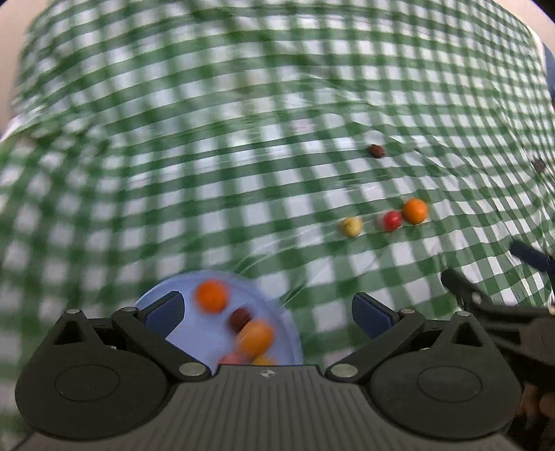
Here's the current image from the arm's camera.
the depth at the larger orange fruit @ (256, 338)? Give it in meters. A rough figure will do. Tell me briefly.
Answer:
From the lens, the larger orange fruit @ (256, 338) is about 0.24 meters away.
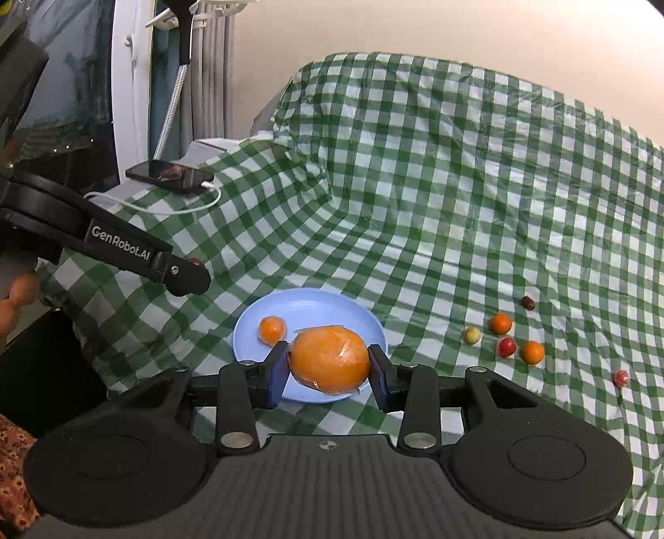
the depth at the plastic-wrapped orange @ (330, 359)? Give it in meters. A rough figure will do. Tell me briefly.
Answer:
From the lens, the plastic-wrapped orange @ (330, 359) is about 0.12 meters away.
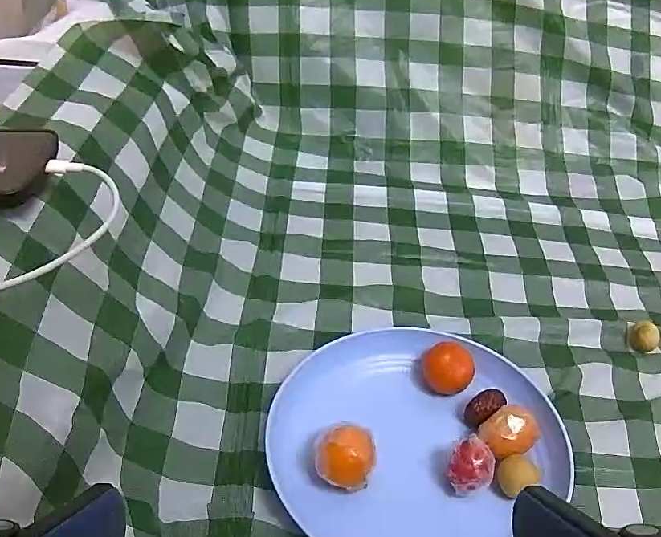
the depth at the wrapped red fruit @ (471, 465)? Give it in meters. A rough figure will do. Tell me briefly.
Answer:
From the lens, the wrapped red fruit @ (471, 465) is about 0.34 meters away.
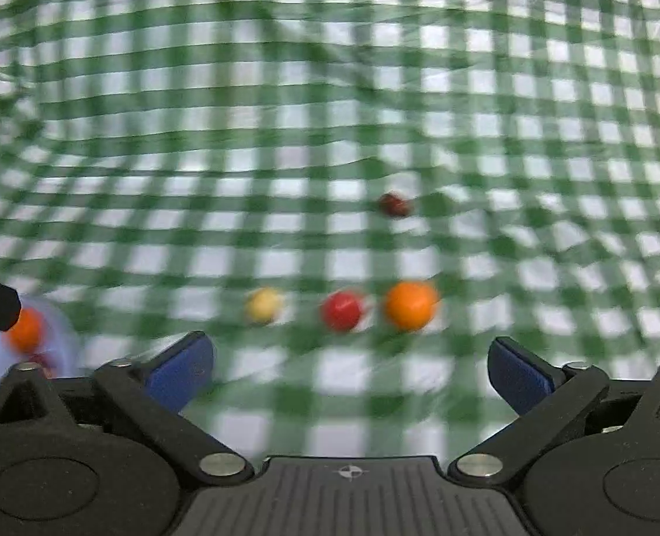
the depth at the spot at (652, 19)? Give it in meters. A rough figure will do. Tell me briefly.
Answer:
From the lens, the spot at (652, 19) is about 0.44 meters away.
